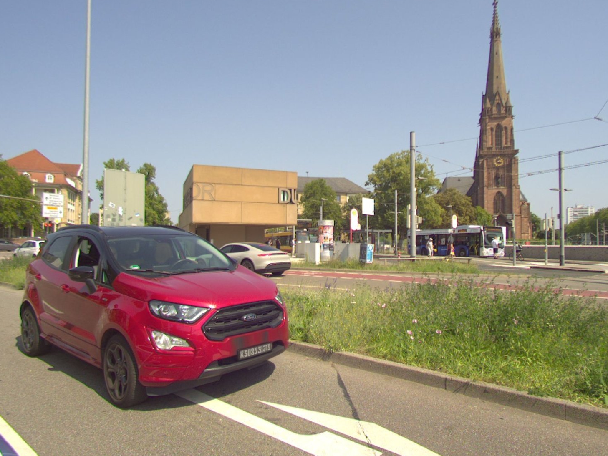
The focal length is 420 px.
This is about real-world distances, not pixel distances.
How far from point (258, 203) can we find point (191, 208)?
18.2ft

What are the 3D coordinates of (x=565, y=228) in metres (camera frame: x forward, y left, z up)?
(25.69, -16.46, -0.02)

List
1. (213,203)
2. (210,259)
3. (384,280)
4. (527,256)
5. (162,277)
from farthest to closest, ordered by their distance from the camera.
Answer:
1. (527,256)
2. (213,203)
3. (384,280)
4. (210,259)
5. (162,277)

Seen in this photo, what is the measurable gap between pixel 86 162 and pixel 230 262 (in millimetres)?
10441

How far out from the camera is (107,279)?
3906 millimetres

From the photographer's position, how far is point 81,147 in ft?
43.0

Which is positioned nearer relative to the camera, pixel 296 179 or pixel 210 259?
pixel 210 259

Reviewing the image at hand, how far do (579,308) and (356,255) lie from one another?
52.2 ft

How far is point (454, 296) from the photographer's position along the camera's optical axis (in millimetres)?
6333

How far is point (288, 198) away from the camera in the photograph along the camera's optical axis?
37442 mm

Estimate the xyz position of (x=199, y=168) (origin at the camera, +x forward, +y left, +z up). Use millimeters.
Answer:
(34913, 8652, 4790)

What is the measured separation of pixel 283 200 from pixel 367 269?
19472 mm

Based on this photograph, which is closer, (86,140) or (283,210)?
(86,140)

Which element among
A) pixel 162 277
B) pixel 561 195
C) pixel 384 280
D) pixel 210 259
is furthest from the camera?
pixel 561 195

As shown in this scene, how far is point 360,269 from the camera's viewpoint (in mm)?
19496

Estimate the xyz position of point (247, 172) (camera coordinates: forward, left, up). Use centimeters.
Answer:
(3624, 491, 466)

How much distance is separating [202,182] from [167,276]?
32.0 m

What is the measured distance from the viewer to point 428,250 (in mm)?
37490

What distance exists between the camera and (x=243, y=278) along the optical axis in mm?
4247

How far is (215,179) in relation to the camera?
35324 millimetres

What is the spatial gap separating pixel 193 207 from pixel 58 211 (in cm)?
1767

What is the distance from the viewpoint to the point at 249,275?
4.52 meters

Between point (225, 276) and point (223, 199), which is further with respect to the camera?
point (223, 199)
